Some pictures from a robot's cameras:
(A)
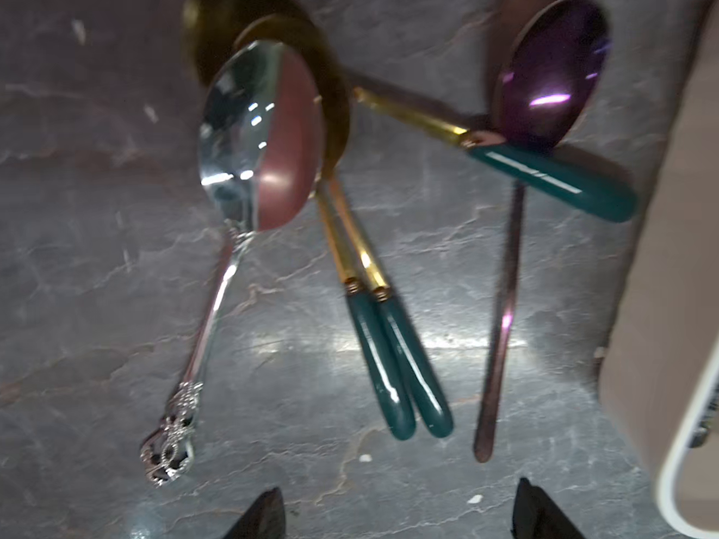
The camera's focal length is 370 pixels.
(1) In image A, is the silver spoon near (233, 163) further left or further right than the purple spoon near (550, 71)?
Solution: left
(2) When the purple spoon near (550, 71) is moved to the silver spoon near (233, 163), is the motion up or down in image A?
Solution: down
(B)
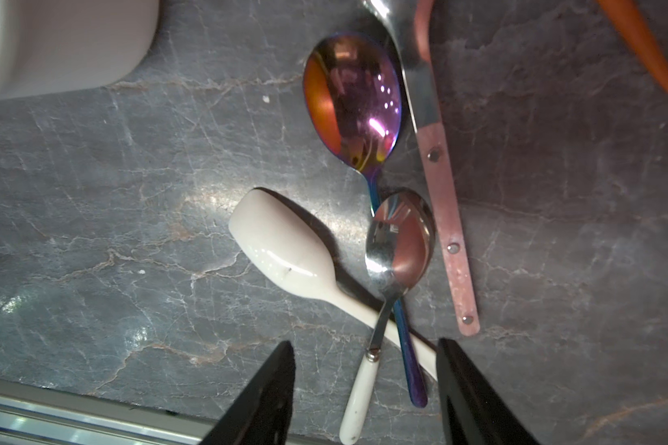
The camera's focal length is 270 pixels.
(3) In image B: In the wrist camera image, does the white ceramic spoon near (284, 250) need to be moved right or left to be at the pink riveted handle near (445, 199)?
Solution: right
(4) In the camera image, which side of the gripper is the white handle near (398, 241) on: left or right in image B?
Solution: right
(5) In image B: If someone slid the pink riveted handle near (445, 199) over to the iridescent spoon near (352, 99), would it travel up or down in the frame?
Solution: up
